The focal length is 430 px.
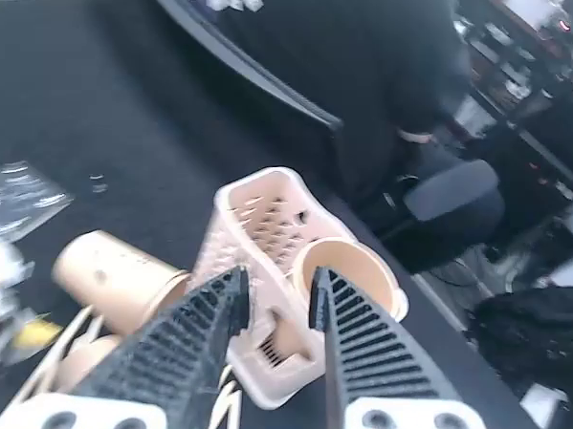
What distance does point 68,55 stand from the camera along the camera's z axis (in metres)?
0.522

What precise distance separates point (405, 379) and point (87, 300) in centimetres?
32.7

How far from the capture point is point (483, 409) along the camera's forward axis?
46.6 centimetres

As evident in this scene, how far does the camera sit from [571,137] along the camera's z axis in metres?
1.392

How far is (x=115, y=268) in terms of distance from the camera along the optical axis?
34.8 centimetres

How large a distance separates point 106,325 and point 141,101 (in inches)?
10.94

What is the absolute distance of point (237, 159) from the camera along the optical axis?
528 mm

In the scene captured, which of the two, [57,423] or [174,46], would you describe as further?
[174,46]

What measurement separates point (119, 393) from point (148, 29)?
0.617m

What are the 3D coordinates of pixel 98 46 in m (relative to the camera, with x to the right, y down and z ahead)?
(-0.241, -0.216, 0.549)

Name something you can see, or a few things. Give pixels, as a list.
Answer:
- basket [262,223]

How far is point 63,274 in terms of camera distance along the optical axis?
0.358 meters

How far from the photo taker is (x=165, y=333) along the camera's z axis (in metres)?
0.099

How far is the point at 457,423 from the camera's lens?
0.077m

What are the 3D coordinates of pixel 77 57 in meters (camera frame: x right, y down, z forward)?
(-0.257, -0.193, 0.525)

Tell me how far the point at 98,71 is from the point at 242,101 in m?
0.182

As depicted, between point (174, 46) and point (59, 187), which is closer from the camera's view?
point (59, 187)

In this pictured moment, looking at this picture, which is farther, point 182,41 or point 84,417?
point 182,41
